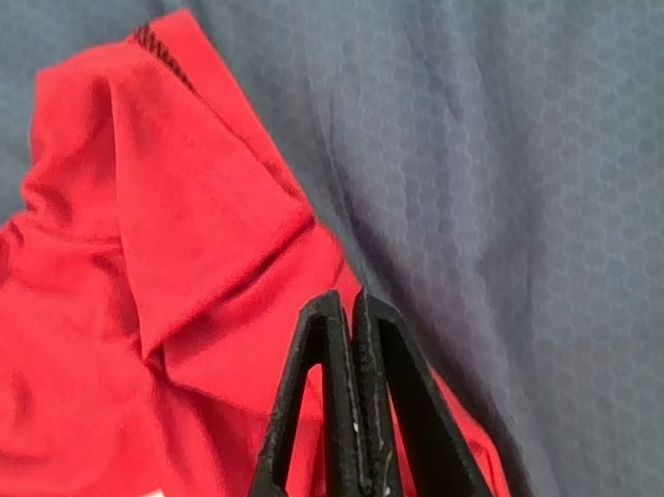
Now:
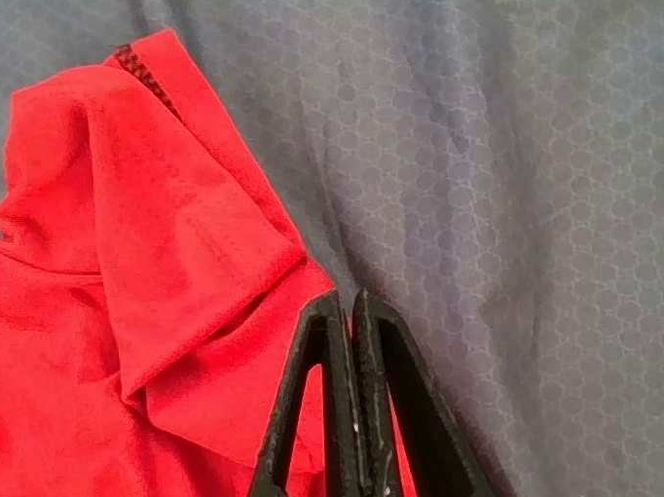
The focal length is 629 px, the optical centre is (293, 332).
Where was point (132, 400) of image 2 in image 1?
[152, 357]
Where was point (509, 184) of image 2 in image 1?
[503, 151]
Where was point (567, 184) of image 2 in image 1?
[557, 151]
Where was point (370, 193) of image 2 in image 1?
[373, 162]
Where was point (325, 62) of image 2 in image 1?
[330, 41]
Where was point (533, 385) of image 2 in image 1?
[526, 339]
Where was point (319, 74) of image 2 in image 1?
[325, 52]
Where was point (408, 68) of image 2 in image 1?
[408, 45]
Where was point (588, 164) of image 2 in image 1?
[577, 132]
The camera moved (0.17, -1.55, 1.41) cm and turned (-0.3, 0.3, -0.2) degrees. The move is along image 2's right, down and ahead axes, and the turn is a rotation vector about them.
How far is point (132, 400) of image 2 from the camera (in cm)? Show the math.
Match in image 1: (152, 357)
Lens distortion: small
Without the rotation = (152, 357) rotated by (0.3, -0.3, 0.2) degrees = (148, 353)
Shift in y = 353 − 400 = -47 px
Pixels from centre = 353 − 332 = 21 px
Depth = (focal length × move down − pixels from centre × move ahead) / shift = (629 × (-1.55) − 21 × 1.41) / (-47) = (-974.95 − 29.61) / (-47) = -1004.56 / (-47) = 21.4 cm
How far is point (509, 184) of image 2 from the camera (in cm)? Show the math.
Match in image 1: (503, 151)
Lens distortion: small
Without the rotation = (503, 151) rotated by (0.3, -0.3, 0.2) degrees = (500, 148)
Shift in y = 148 − 184 = -36 px
Pixels from centre = 148 − 332 = -184 px
Depth = (focal length × move down − pixels from centre × move ahead) / shift = (629 × (-1.55) − (-184) × 1.41) / (-36) = (-974.95 − (-259.44)) / (-36) = -715.51 / (-36) = 19.9 cm
